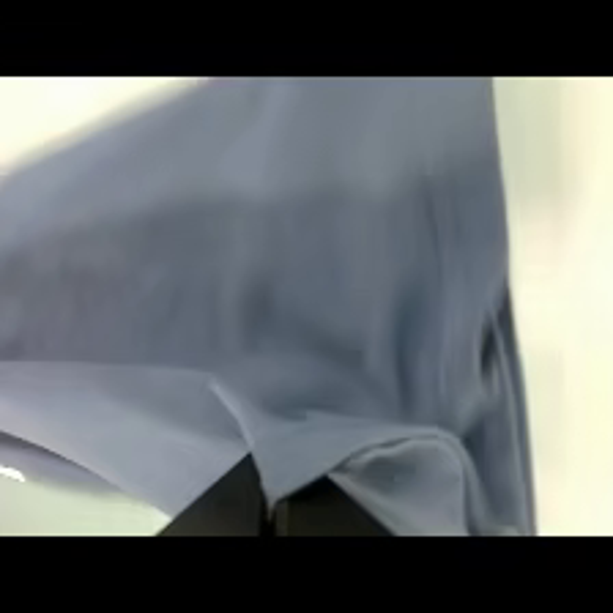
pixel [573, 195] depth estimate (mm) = 180
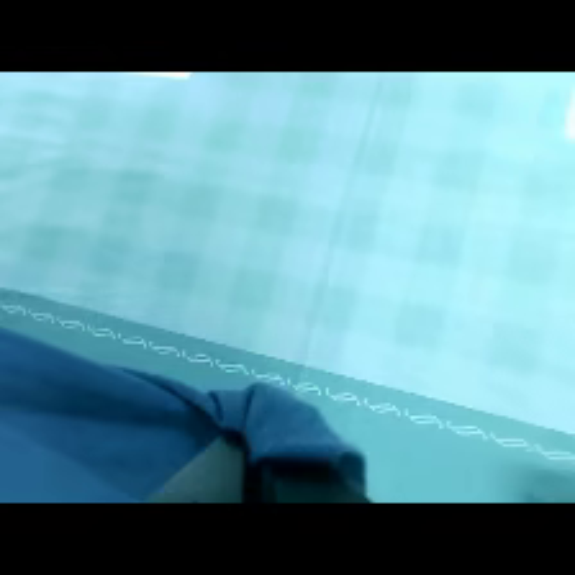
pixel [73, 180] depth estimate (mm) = 618
